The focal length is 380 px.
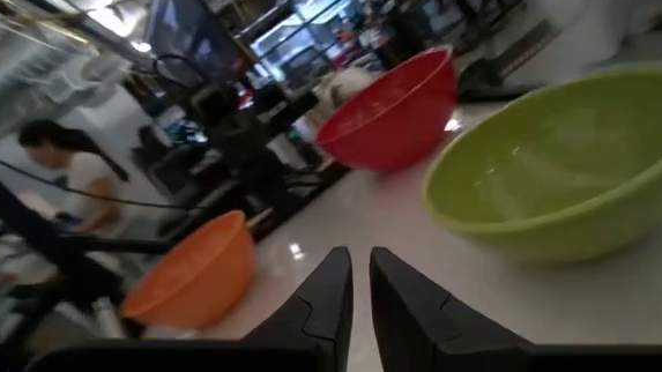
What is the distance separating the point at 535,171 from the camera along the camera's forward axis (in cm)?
33.6

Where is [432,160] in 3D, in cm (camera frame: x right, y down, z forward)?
(15.0, -3.8, 55.9)

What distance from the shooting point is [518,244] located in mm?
230

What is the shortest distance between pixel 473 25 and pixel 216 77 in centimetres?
369.6

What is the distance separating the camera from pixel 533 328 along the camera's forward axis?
24.8 cm

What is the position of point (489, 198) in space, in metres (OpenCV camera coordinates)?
(0.144, 0.011, 0.344)

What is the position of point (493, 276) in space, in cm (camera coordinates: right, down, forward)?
(13.3, 7.4, 30.6)

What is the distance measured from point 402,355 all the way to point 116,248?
736mm

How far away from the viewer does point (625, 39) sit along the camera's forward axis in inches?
90.13

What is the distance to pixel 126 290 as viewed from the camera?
0.69 meters

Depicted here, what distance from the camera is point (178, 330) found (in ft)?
1.97

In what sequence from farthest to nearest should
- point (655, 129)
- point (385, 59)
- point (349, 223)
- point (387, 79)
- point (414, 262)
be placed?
point (385, 59) > point (387, 79) > point (349, 223) > point (414, 262) > point (655, 129)

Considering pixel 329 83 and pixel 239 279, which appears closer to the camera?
pixel 239 279

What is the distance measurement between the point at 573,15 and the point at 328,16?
10.323 feet

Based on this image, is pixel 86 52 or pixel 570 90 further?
pixel 86 52

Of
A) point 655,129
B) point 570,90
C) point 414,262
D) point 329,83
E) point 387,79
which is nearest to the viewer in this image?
point 655,129

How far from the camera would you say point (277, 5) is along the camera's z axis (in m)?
4.76

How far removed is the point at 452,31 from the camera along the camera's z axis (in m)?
4.20

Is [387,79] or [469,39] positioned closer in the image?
[387,79]

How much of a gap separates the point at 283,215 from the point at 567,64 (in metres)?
2.53

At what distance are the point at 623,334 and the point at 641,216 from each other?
0.07 m

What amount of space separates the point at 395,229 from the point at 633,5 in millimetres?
3026

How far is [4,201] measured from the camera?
1.964 feet
